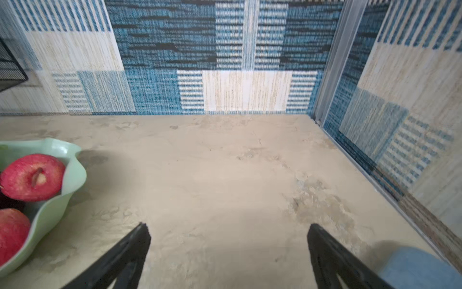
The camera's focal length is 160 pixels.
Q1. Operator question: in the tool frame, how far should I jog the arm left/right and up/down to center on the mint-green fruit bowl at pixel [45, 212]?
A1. left by 171 mm, then down by 36 mm

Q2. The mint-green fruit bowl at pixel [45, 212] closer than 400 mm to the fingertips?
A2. yes

